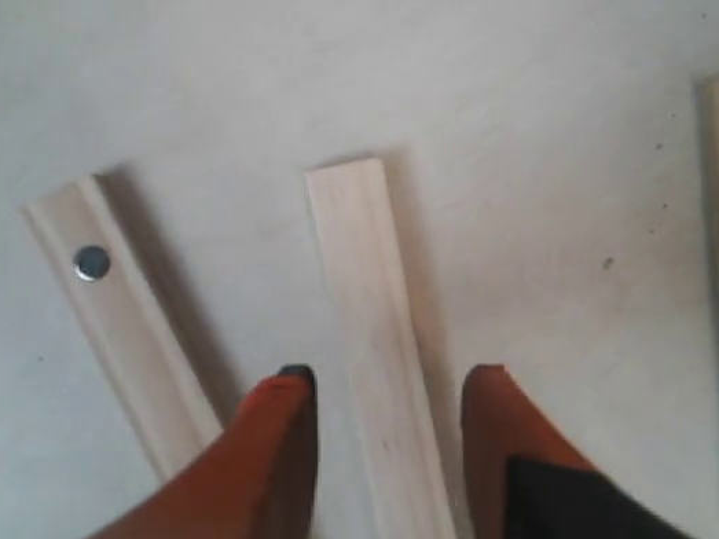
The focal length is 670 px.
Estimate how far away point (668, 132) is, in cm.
16.0
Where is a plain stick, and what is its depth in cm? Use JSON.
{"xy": [369, 292], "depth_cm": 15.5}
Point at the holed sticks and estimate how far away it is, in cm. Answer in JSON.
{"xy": [116, 307], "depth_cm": 15.2}
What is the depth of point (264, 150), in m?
0.154
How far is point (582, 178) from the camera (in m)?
0.159
